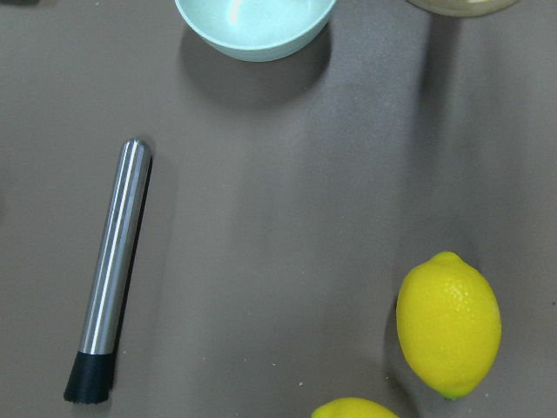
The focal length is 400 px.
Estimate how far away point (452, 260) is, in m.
0.266
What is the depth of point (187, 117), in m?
0.352
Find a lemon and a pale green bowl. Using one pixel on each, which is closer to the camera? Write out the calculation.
Lemon: at (447, 309), depth ≈ 24.6 cm
Pale green bowl: at (246, 30), depth ≈ 35.5 cm
Depths: 24.6 < 35.5
Answer: lemon
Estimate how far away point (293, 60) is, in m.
0.351
